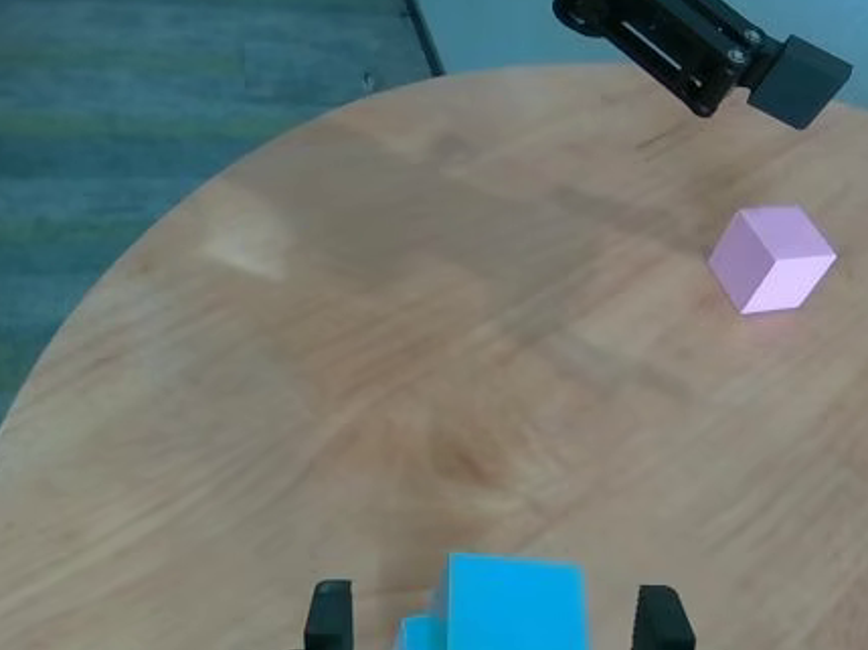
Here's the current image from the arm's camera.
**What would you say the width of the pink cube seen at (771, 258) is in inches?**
1.7 in

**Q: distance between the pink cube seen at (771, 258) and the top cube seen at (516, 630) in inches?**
8.2 in

